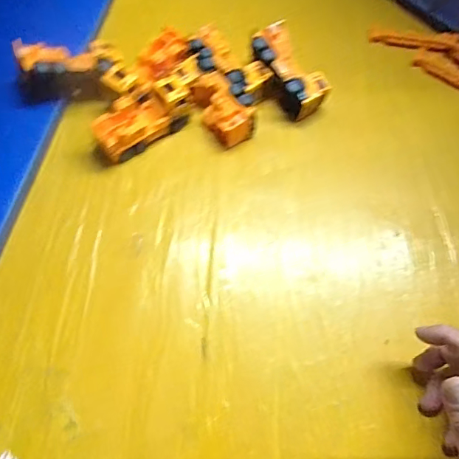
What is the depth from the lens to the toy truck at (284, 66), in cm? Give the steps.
Edges: (264, 28), (314, 112)
Actual size parallel to the image plane: about 10.7 cm
Apparent size = sqrt((314 - 264)^2 + (112 - 28)^2) = 98 px
Focal length: about 430 px
Distance from the camera = focal length * actual size / apparent size = 430 * 10.7 / 98 = 46.9 cm
